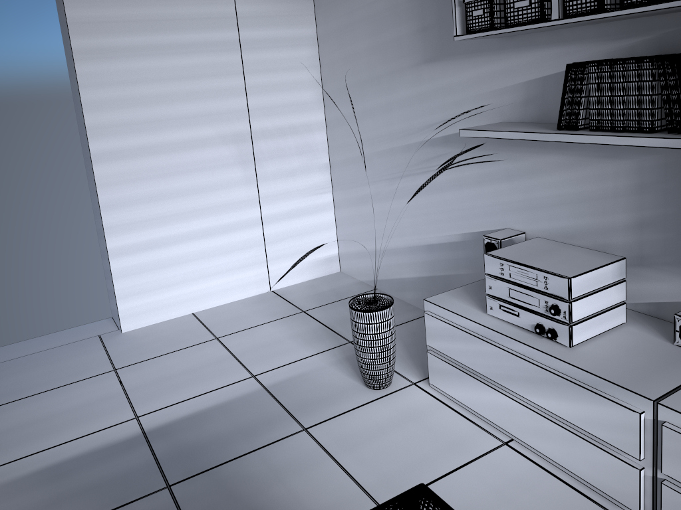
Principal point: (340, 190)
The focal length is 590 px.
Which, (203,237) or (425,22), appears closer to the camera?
(425,22)

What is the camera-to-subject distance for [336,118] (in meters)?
4.27

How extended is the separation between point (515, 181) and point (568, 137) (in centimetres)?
67

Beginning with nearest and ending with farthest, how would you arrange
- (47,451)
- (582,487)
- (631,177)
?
(582,487)
(631,177)
(47,451)

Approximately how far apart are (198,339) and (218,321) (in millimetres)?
257

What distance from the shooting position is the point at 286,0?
13.6 feet

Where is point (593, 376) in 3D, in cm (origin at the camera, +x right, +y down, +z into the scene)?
(85, 63, 197)

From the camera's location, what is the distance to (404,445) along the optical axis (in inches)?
95.1

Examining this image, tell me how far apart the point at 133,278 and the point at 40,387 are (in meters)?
0.85

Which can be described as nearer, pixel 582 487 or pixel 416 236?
pixel 582 487

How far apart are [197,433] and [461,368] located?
4.01 ft

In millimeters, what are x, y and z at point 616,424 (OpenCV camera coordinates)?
(895, 761, 1898)

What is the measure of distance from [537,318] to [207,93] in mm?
2623

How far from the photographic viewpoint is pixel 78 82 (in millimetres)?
3541

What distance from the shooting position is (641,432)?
6.00 ft

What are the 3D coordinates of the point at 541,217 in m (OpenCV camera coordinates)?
(0.95, 0.13, 2.77)

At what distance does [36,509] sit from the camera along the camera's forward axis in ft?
7.35

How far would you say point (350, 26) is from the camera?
3902 millimetres

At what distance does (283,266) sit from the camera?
439 centimetres

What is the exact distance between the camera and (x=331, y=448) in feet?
8.00

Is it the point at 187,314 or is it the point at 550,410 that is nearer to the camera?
the point at 550,410

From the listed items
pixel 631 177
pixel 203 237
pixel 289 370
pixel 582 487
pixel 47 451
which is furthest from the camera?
pixel 203 237

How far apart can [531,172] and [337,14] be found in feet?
6.27
